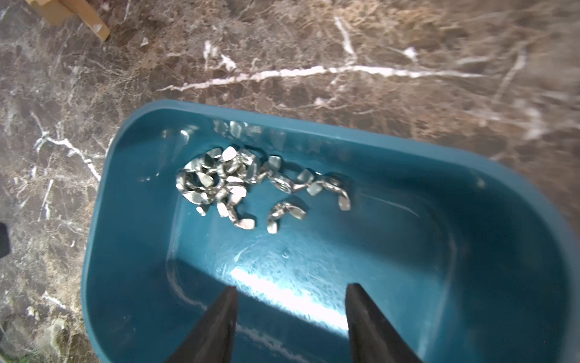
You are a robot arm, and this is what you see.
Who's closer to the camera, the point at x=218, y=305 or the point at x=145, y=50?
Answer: the point at x=218, y=305
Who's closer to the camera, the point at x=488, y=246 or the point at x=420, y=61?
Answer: the point at x=488, y=246
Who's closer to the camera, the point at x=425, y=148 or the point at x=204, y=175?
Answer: the point at x=425, y=148
